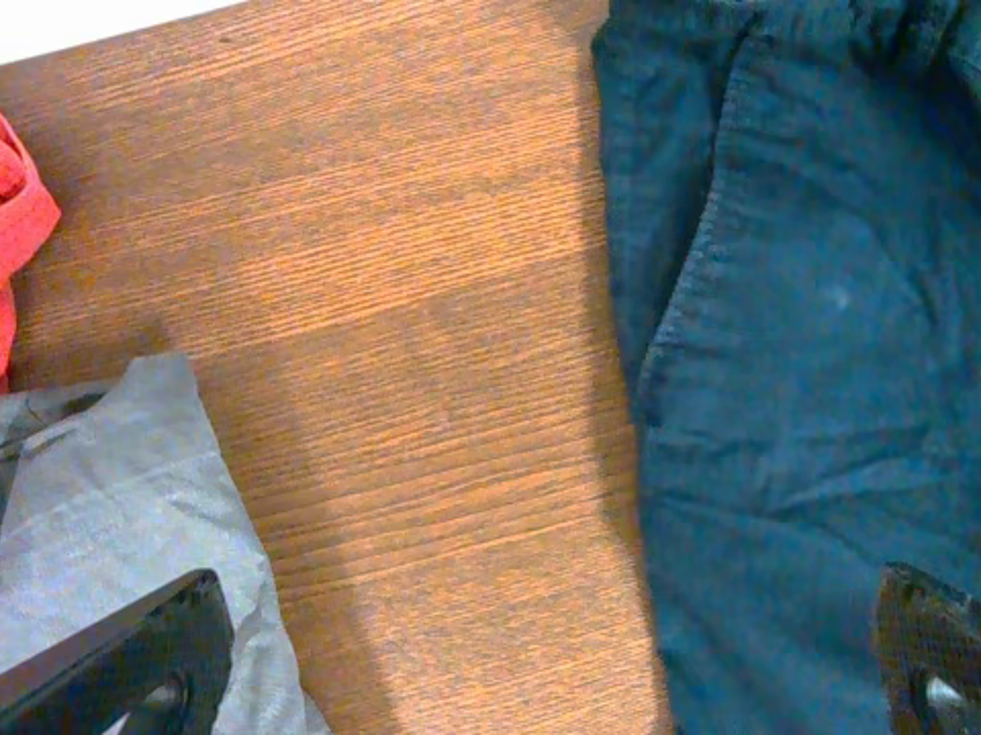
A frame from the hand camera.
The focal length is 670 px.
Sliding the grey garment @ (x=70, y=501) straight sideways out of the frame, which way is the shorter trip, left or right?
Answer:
left
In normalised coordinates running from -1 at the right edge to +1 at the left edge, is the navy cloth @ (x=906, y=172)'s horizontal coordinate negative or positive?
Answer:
negative
